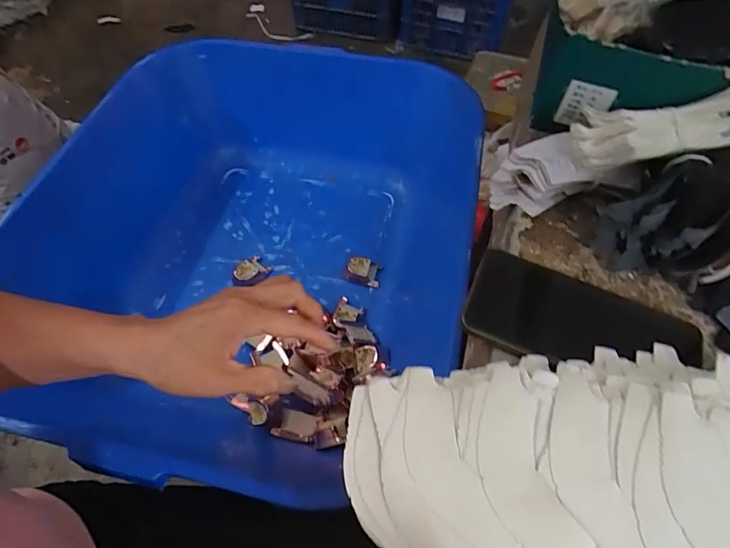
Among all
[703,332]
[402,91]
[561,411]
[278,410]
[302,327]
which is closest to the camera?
[561,411]

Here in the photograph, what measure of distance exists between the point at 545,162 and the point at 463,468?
266 mm

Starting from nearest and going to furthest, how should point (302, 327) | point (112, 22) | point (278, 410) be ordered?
point (302, 327), point (278, 410), point (112, 22)

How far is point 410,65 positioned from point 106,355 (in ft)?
1.815

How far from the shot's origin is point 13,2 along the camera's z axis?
1.592 m

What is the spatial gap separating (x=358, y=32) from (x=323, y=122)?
1.359 m

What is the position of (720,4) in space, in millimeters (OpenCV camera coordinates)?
(282, -214, 346)

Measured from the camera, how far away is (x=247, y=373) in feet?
0.922

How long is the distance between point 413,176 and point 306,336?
0.498 meters

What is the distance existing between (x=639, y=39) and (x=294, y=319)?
1.207ft

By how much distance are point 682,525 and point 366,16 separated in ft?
6.448

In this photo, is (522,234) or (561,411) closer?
(561,411)

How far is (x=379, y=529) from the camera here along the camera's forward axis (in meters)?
0.251

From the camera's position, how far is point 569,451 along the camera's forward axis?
0.242 meters

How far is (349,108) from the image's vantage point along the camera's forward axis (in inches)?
27.37

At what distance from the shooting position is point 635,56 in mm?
362

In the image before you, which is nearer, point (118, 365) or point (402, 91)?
point (118, 365)

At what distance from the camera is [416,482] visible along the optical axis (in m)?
0.252

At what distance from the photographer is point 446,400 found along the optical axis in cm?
27.2

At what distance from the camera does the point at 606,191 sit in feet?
1.254

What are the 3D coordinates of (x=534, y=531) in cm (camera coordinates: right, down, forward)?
(8.7, 13.2, 22.4)

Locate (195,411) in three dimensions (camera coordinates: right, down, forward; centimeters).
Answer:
(-20.1, 16.2, 51.7)

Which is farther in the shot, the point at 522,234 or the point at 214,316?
the point at 522,234
